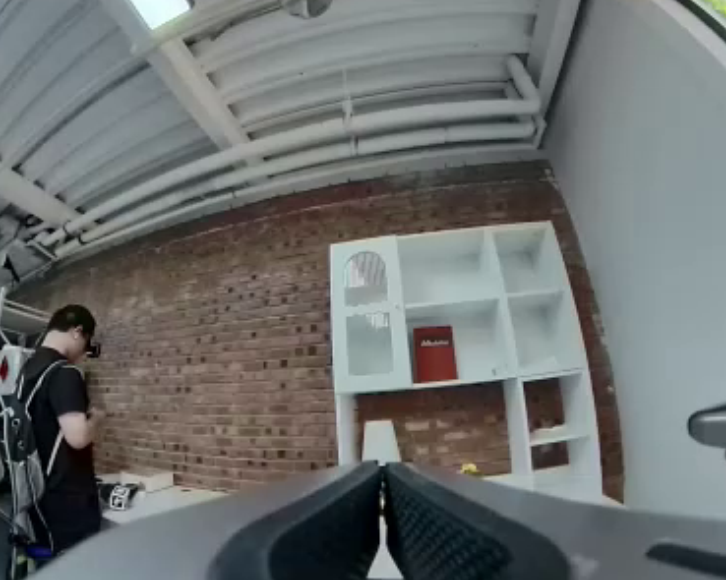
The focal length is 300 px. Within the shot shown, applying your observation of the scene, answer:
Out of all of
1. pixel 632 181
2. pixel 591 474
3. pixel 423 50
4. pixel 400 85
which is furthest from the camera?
pixel 400 85

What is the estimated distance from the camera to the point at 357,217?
1.794m

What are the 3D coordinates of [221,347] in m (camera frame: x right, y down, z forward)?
(-0.855, 0.333, 1.684)

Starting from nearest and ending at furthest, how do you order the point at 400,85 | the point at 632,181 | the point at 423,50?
the point at 632,181, the point at 423,50, the point at 400,85

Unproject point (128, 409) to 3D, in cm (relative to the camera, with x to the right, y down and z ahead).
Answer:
(-165.0, 80.3, 168.9)

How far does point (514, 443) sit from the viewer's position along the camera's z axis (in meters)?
1.050

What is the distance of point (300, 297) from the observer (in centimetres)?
167.9

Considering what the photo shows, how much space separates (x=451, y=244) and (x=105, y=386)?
2.590 m

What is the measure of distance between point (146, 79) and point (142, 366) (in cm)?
185.2

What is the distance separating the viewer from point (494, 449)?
1.192 m

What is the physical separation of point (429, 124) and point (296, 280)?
1.175 m

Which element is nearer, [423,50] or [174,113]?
[423,50]

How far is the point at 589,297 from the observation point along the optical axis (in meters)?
1.335

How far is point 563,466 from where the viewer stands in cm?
102.8

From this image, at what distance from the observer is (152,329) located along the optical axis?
1.860m

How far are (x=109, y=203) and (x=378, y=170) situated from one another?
75.47 inches

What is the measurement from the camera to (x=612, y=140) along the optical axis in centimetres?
104.9

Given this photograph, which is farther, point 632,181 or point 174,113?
point 174,113

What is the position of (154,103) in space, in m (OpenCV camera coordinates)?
(-1.341, -1.223, 1.560)

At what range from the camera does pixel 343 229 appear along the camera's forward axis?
1.783 metres

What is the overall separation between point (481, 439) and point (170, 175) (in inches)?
90.80

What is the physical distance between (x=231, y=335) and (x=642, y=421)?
7.231 ft
